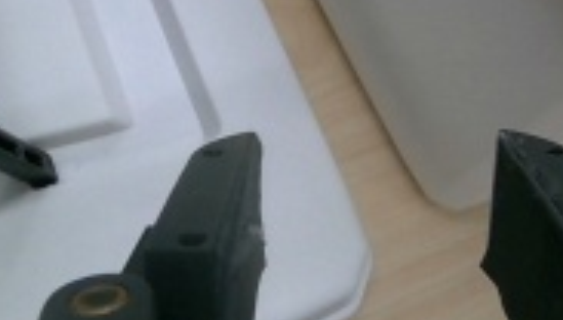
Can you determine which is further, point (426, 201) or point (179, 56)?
point (426, 201)

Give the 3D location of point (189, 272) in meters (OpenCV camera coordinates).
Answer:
(-0.010, 0.012, 0.075)

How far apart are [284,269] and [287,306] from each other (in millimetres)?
11

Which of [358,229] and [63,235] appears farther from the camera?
[358,229]

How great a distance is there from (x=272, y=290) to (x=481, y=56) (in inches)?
3.66

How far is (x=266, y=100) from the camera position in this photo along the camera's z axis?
0.724 ft

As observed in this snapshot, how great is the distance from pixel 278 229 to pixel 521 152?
0.388 feet

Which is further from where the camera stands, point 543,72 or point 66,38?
point 66,38

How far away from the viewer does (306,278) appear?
0.201 metres

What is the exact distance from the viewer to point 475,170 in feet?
0.718

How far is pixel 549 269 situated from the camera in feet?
0.263

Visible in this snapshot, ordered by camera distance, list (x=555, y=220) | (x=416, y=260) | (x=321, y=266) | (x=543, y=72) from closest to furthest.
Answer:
(x=555, y=220), (x=543, y=72), (x=321, y=266), (x=416, y=260)

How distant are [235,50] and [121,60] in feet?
0.123

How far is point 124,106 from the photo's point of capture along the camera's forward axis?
0.679ft

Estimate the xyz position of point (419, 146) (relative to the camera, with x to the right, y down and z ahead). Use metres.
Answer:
(0.051, -0.005, 0.242)

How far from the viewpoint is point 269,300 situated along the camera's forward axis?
0.195 metres

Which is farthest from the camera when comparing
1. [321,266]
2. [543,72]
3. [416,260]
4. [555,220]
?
[416,260]

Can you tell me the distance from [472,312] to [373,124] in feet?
0.260

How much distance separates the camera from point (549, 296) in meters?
0.081

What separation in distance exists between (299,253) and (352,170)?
0.057 m

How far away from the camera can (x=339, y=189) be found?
0.707ft

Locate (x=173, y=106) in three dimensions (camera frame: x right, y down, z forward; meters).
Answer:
(-0.034, -0.017, 0.212)

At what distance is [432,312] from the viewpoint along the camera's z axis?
235mm
